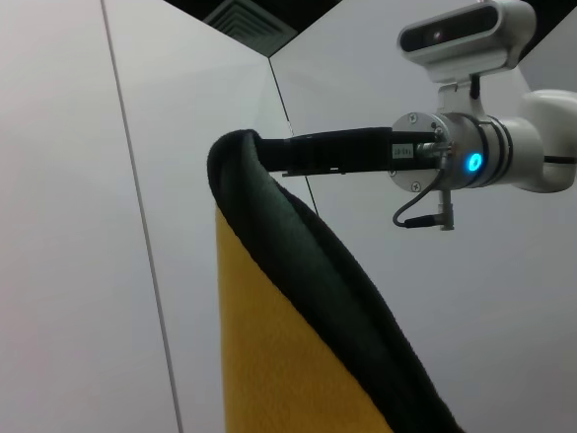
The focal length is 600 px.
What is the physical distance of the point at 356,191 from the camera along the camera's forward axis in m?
1.01

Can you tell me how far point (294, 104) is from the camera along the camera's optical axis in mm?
1134

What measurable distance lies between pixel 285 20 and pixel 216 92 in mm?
2222

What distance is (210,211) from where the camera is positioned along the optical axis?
0.84 meters

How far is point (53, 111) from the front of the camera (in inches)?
27.75

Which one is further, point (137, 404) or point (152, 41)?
point (152, 41)

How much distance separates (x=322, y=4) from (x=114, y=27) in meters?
2.32

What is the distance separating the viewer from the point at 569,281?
31.04 inches

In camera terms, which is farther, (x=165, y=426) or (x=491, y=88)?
(x=491, y=88)

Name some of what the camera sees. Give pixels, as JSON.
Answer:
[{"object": "towel", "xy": [300, 317]}]

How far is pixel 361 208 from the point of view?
39.29 inches

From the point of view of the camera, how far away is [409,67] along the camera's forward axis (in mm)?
992

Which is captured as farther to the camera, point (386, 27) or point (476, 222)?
point (386, 27)

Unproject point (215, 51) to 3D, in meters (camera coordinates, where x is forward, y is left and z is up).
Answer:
(1.052, 0.128, 0.289)

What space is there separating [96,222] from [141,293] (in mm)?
95

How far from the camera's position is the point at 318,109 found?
43.12 inches

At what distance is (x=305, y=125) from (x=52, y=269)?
0.61 meters

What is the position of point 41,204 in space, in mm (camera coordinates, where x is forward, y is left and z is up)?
(632, 259, 12)
